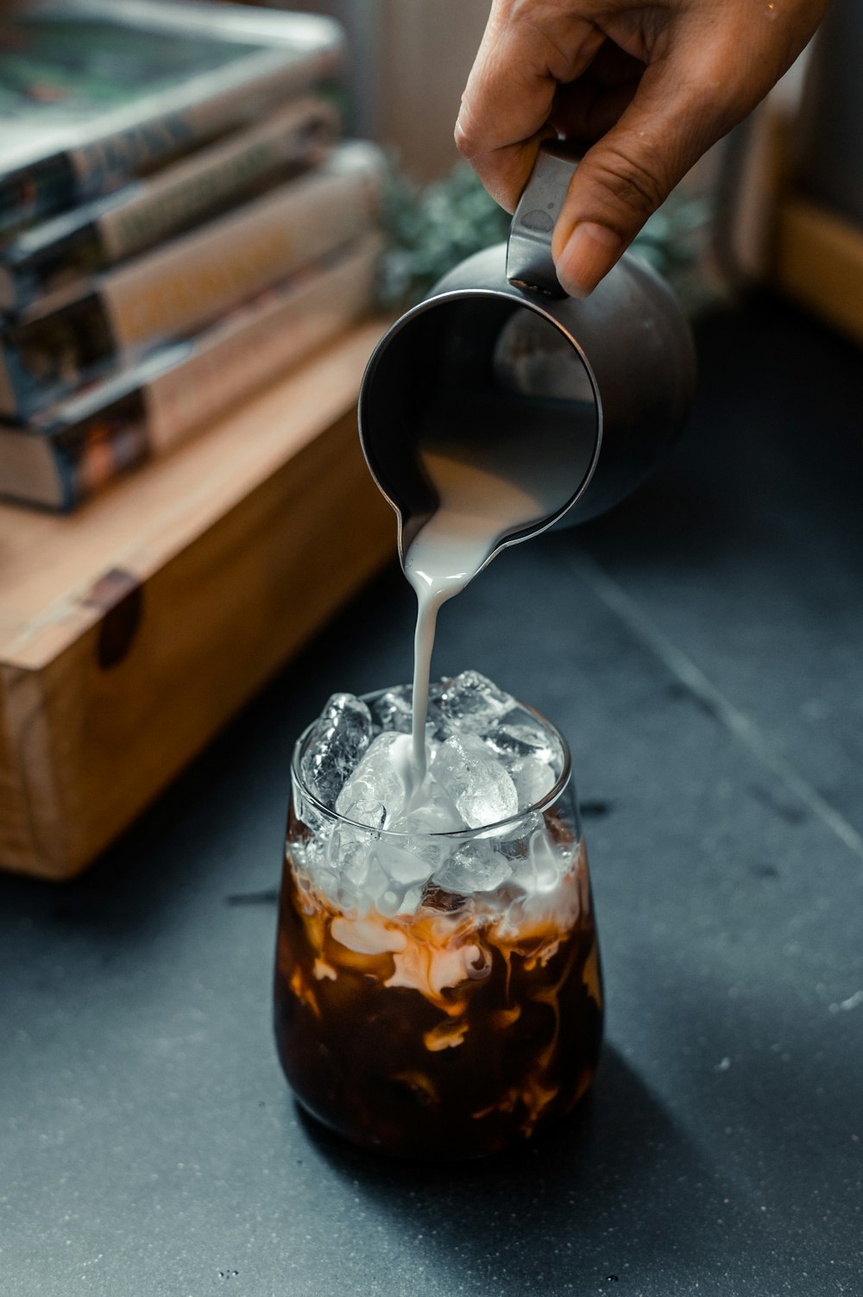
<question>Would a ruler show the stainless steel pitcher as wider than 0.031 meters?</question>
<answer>Yes.</answer>
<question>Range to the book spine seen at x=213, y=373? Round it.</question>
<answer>0.75 meters.</answer>
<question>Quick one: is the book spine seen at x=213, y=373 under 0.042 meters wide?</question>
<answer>Yes.</answer>
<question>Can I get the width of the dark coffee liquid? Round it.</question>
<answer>0.08 meters.</answer>
